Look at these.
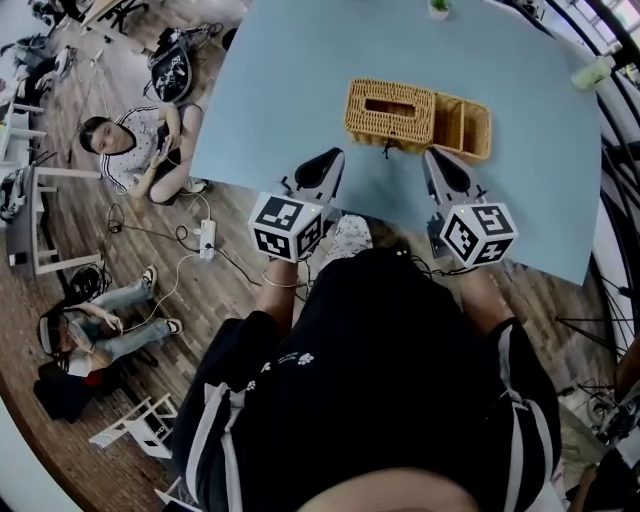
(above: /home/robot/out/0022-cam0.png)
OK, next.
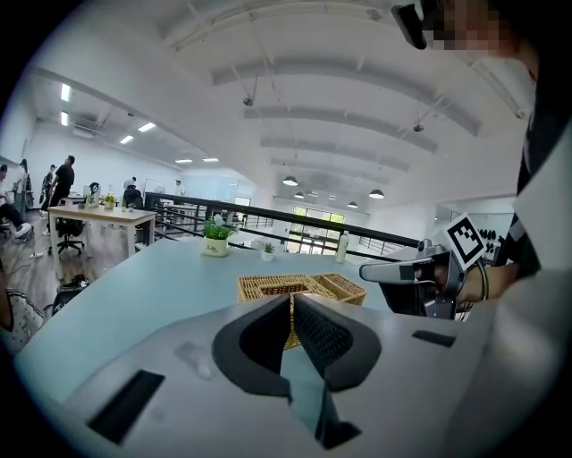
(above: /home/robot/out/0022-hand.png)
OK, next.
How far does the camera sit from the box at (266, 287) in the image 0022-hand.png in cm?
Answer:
~25 centimeters
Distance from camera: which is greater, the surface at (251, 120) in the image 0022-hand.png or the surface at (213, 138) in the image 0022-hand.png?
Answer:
the surface at (251, 120) in the image 0022-hand.png
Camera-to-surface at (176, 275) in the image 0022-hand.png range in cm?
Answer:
~34 centimeters
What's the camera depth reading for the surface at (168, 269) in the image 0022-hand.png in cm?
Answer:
~35 centimeters
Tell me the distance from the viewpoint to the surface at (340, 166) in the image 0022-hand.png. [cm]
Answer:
~474 centimeters
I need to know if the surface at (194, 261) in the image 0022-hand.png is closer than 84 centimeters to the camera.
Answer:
yep
